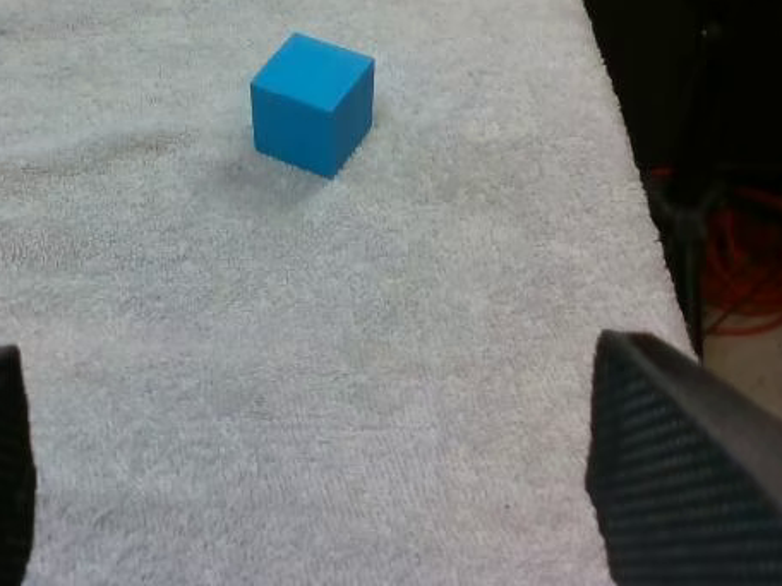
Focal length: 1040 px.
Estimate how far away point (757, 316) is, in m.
1.22
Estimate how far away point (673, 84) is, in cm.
114.4
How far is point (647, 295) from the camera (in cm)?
38.7
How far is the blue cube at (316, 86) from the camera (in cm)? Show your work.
Actual span ≈ 5.4 cm
Edges: (290, 163), (332, 44)
Span in pixels = √((332 − 290)² + (163 − 44)²) = 126 px
Depth = focal length × actual span / span in pixels = 1040 × 5.4 / 126 = 44.6 cm
